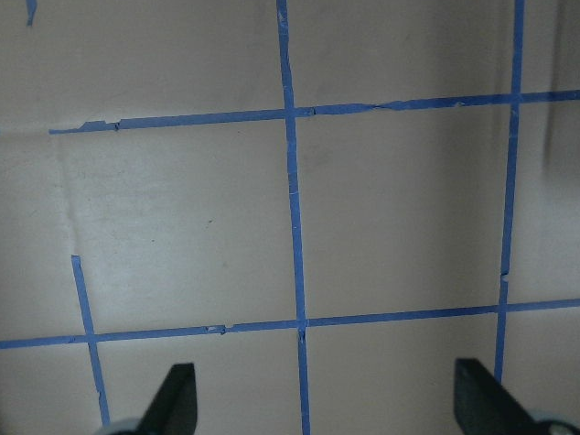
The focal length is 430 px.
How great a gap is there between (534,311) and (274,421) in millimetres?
343

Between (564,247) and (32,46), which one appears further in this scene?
(564,247)

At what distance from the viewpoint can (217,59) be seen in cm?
43.0

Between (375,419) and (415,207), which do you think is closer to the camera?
(415,207)

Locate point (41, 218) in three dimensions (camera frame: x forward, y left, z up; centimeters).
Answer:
(46.3, 27.0, -0.1)

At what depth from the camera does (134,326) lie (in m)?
0.496

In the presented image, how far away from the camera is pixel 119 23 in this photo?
1.377ft

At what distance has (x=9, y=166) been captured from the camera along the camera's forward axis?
44.8cm

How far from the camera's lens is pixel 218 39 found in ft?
1.398

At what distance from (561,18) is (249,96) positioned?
1.079ft

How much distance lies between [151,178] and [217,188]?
0.232ft

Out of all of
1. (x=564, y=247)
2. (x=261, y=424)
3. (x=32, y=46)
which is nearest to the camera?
(x=32, y=46)

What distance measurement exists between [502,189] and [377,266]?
0.533ft

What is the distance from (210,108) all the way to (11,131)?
0.208 m

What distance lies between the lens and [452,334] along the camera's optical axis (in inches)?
20.11

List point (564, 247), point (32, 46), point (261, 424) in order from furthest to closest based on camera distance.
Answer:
1. point (261, 424)
2. point (564, 247)
3. point (32, 46)

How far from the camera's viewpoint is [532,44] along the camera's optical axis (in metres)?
0.436

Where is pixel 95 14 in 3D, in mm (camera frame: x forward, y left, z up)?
(417, 191, 200)

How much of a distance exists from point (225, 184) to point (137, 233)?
112 mm

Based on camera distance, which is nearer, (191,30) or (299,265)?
(191,30)

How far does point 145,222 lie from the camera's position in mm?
468

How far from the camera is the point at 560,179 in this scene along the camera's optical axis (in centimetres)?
47.0

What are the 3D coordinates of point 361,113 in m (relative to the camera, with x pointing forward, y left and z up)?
(0.447, -0.075, 0.110)
